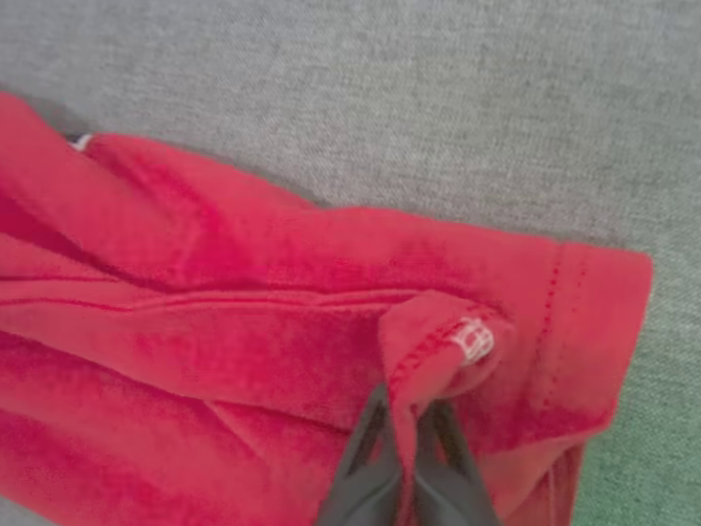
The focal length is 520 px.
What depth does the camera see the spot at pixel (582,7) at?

5.1 inches

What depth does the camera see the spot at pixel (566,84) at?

5.0 inches

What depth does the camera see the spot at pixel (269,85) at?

5.8 inches

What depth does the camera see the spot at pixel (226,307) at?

4.8 inches

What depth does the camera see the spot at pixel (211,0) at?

6.2 inches

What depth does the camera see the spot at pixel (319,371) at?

4.5 inches

